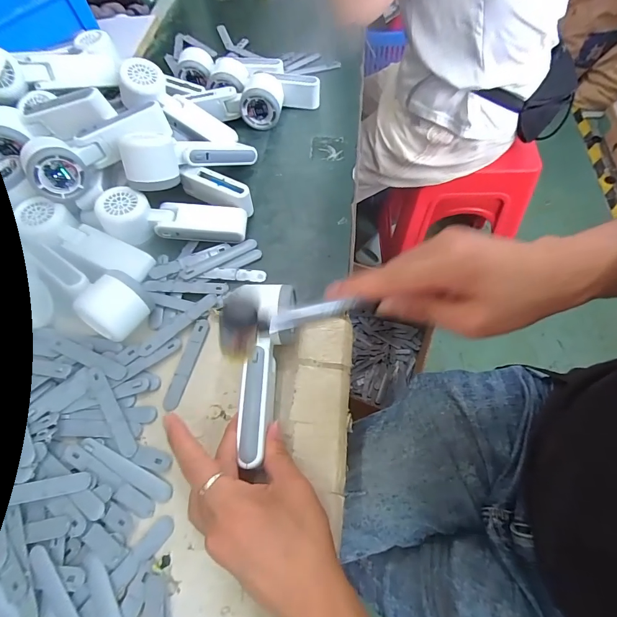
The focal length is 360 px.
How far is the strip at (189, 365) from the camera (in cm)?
36.9
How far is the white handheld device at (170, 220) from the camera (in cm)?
43.6
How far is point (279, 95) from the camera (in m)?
0.52
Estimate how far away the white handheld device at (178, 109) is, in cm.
51.3
